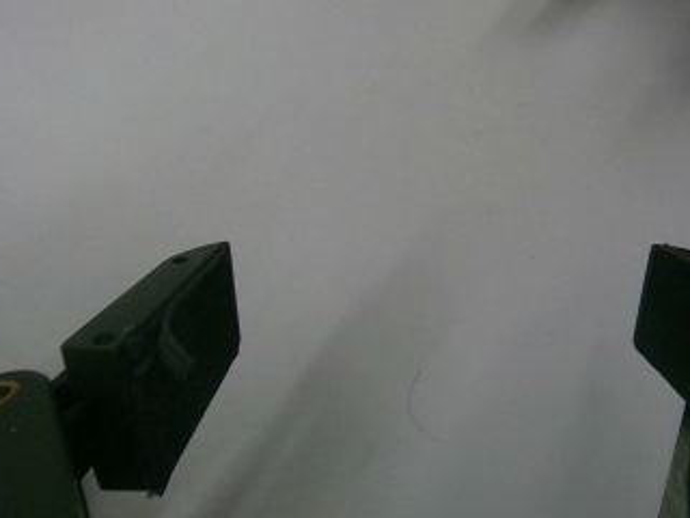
Input: the camera and the point at (436,378) less than 30 centimeters apart? (Y/N)
Output: Y
Input: What's the camera depth reading for the point at (581,275) (centimeters)? Number only.
Output: 17.2
Input: So how far away from us is the point at (348,175) in this picture (centimeters)? Number only.
Output: 18.5
Input: I want to know how far the point at (78,35) is from the camera. (in centimeters) Number only.
Output: 20.8
Input: What is the depth value of the point at (287,100) (centimeters)? Number only.
Output: 20.0
Input: Along the viewing direction, how far away is the point at (658,212) (centimeters)? Number only.
Output: 18.6
Input: Please give distance of the point at (134,113) from the point at (658,212). (in centimeters) Number only.
Output: 21.9
